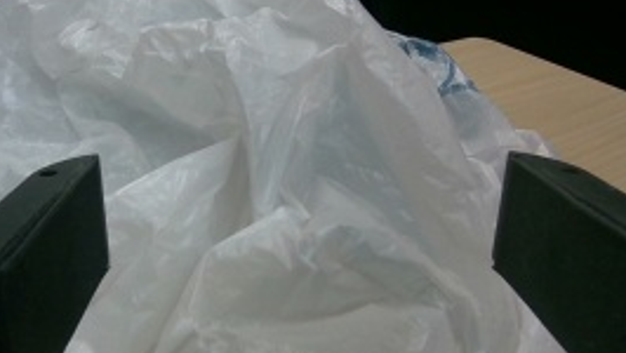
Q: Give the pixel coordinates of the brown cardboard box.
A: No brown cardboard box in this image
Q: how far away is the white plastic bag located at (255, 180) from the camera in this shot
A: ~15.6 cm
